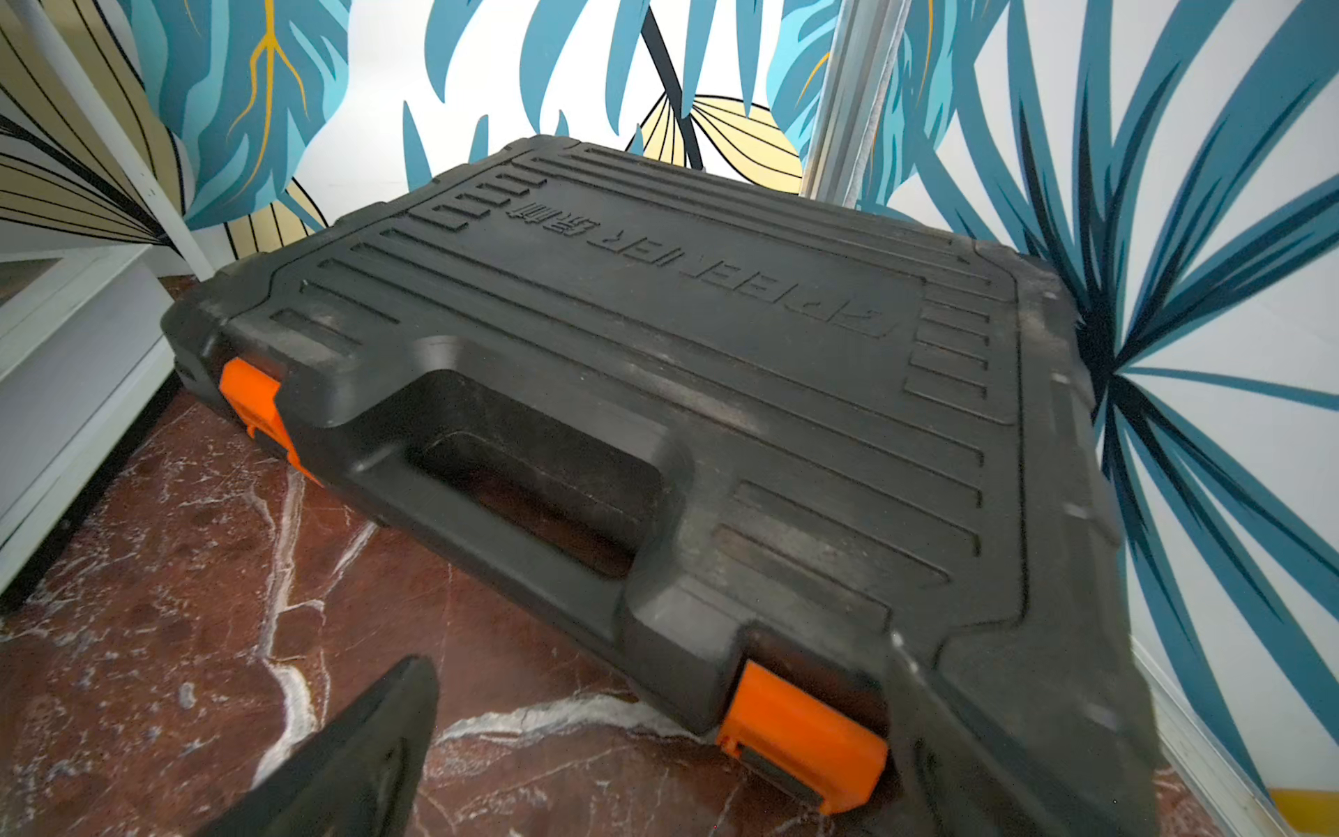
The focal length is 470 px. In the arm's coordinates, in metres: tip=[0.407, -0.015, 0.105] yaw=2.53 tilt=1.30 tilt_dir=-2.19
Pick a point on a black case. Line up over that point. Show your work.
Black case: pixel (783, 385)
Spot straight below the gripper: (650, 792)
Error right in the image: about 0.046 m
Error up in the image: about 0.102 m
Image right, in the arm's axes = (cos(yaw), sin(yaw)) = (cos(2.53), sin(2.53)) = (-0.819, 0.574)
Image up, in the arm's axes = (-sin(yaw), cos(yaw)) = (-0.574, -0.819)
Move = error right * image right + error up * image up = 0.046 * (-0.819, 0.574) + 0.102 * (-0.574, -0.819) = (-0.096, -0.057) m
Goal = tip + move = (0.407, -0.015) + (-0.096, -0.057) = (0.311, -0.072) m
Distance to move = sqrt((-0.096)^2 + (-0.057)^2) = 0.112 m
Lined up already (within 0.02 m)? 0.112 >= 0.02, so no
